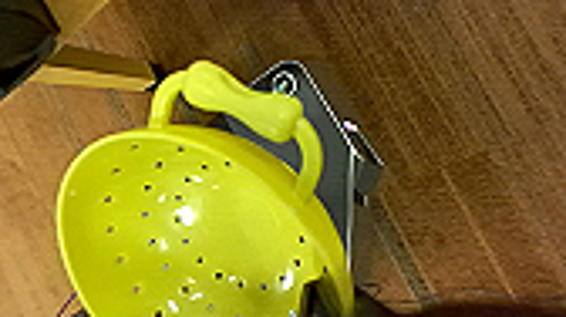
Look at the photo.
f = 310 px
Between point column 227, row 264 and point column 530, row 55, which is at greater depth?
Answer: Looks like point column 530, row 55.
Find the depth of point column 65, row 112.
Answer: That's 138.1 centimeters.
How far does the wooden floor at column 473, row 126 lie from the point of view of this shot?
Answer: Around 79.6 centimeters.
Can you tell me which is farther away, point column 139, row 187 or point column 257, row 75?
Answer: Farther: point column 257, row 75
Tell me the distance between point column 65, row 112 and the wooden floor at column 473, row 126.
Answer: The distance is about 159.9 centimeters.
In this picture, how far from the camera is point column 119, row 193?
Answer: 14.7 centimeters or so.
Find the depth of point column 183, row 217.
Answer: The depth is 15.5 centimeters.
